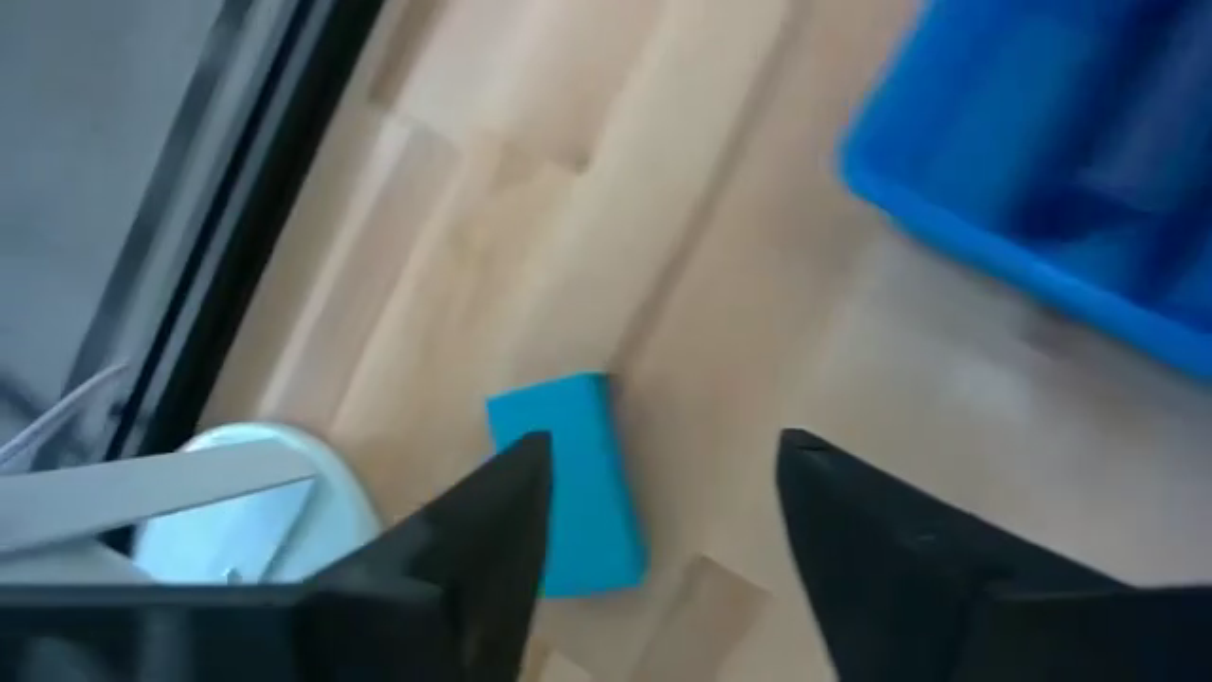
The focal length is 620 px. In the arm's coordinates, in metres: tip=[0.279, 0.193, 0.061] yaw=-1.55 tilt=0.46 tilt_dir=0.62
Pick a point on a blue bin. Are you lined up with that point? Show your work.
Blue bin: at (1019, 72)
Where the gripper would land: (715, 418)
Offset right in the image ≈ 0.081 m
Offset up in the image ≈ 0.092 m
Image right, in the arm's axes = (cos(yaw), sin(yaw)) = (cos(-1.55), sin(-1.55)) = (0.021, -1.000)
Image up, in the arm's axes = (-sin(yaw), cos(yaw)) = (1.000, 0.021)
Move = offset right × image right + offset up × image up = 0.081 × (0.021, -1.000) + 0.092 × (1.000, 0.021) = (0.094, -0.079) m
Target = tip + move = (0.279, 0.193) + (0.094, -0.079) = (0.373, 0.114) m
Length of the move = √(0.094² + (-0.079)²) = 0.123 m
Lined up (within 0.02 m)? 0.123 ≥ 0.02, so no
